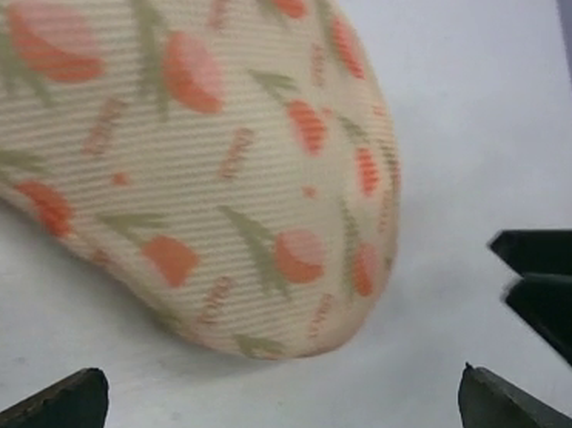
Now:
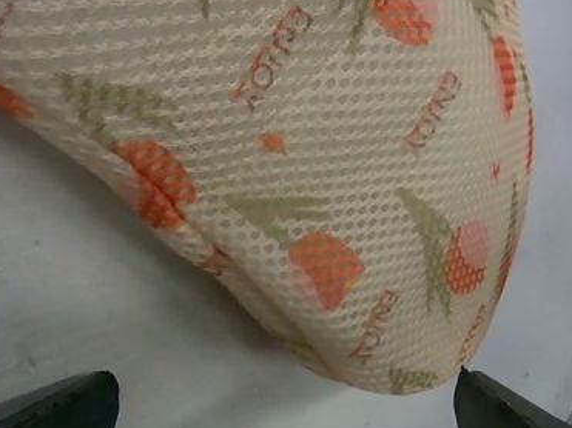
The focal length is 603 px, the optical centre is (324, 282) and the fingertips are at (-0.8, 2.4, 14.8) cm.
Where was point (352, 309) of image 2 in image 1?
[193, 288]
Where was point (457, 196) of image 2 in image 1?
[271, 210]
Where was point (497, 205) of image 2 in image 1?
[322, 218]
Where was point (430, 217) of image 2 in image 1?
[249, 225]
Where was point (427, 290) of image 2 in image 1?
[261, 278]
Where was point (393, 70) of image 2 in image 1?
[198, 129]
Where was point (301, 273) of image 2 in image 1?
[151, 262]
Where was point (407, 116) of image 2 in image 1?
[216, 158]
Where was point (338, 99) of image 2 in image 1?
[160, 150]
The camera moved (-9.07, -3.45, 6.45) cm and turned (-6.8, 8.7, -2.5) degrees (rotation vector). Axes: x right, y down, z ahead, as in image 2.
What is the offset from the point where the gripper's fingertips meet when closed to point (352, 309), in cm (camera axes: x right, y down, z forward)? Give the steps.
Same point in image 1: (193, 288)
Lens distortion: small
With the camera's turn undone = (193, 288) rotated by (6.8, -8.7, 2.5) degrees = (93, 207)
Shift in x = 93 − 352 = -259 px
Pixels from centre = 93 − 324 = -231 px
Depth = (focal length × move right − pixels from centre × move ahead) ÷ shift = (603 × (-9.07) − (-231) × 6.45) ÷ (-259) = (-5469.21 − (-1489.95)) ÷ (-259) = -3979.26 ÷ (-259) = 15.4 cm
Right of the camera = (x − centre x) × depth ÷ focal length = (352 − 324) × 15.4 ÷ 603 = 0.7 cm
Down from the camera = (y − centre y) × depth ÷ focal length = (309 − 282) × 15.4 ÷ 603 = 0.7 cm
From the fingertips = (right, down, depth) − fingertips = (0.7, 0.7, 15.4) − (-0.8, 2.4, 14.8) = (1.5, -1.7, 0.6) cm
If I closed now, would that point be between the fingertips? no
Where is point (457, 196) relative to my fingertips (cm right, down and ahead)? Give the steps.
Same point in image 1: (271, 210)
Lens distortion: small
With the camera's turn undone = (271, 210) rotated by (6.8, -8.7, 2.5) degrees = (179, 129)
Shift in x = 179 − 457 = -278 px
Pixels from centre = 179 − 324 = -145 px
Depth = (focal length × move right − pixels from centre × move ahead) ÷ shift = (603 × (-9.07) − (-145) × 6.45) ÷ (-278) = (-5469.21 − (-935.25)) ÷ (-278) = -4533.96 ÷ (-278) = 16.3 cm
Right of the camera = (x − centre x) × depth ÷ focal length = (457 − 324) × 16.3 ÷ 603 = 3.6 cm
Down from the camera = (y − centre y) × depth ÷ focal length = (196 − 282) × 16.3 ÷ 603 = -2.3 cm
From the fingertips = (right, down, depth) − fingertips = (3.6, -2.3, 16.3) − (-0.8, 2.4, 14.8) = (4.4, -4.7, 1.5) cm
If I closed now, would that point be between the fingertips? no
